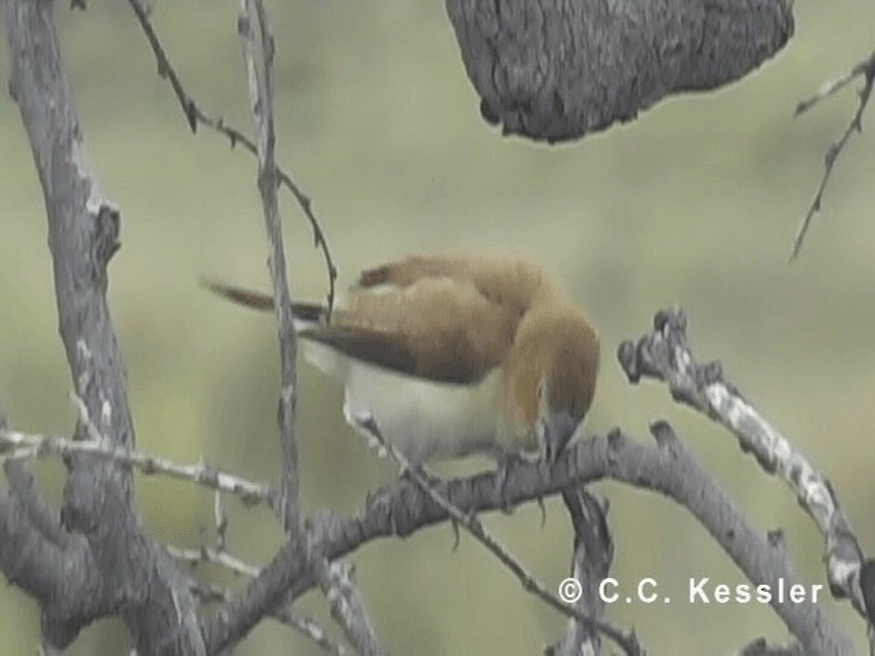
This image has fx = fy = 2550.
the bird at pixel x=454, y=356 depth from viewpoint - 26.0 in
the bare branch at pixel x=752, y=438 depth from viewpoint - 19.9 in
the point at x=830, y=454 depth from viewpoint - 30.5 in
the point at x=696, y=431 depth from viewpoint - 30.1 in
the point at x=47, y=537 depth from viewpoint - 20.2 in
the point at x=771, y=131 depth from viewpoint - 32.6 in
